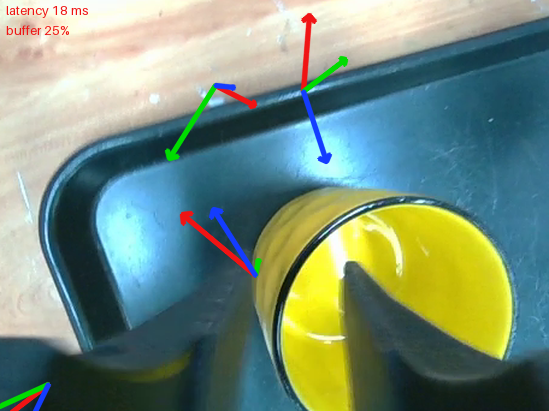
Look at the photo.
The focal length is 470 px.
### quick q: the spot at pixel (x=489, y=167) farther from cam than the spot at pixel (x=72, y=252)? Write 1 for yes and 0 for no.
1

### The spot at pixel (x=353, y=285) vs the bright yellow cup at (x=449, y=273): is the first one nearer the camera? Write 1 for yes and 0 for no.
1

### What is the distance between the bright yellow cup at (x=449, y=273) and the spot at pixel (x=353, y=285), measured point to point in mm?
The distance is about 85 mm.

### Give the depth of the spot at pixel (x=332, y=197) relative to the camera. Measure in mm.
About 190 mm.

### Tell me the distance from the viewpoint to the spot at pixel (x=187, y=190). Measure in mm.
The camera is 220 mm from the spot at pixel (x=187, y=190).

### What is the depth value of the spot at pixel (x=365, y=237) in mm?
The spot at pixel (x=365, y=237) sits about 222 mm away.

